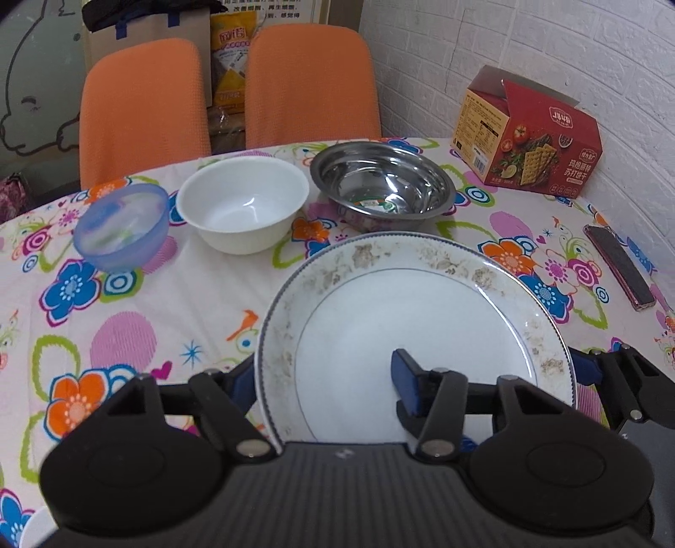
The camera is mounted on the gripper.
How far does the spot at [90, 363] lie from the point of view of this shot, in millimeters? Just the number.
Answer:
173
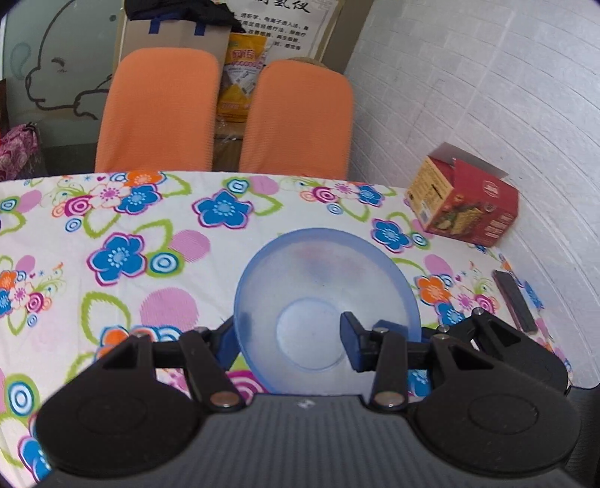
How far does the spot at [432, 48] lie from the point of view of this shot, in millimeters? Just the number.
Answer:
683
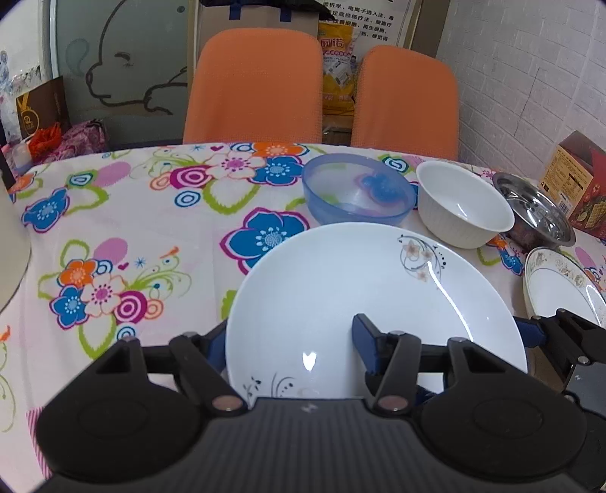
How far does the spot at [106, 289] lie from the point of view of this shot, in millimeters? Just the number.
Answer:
173
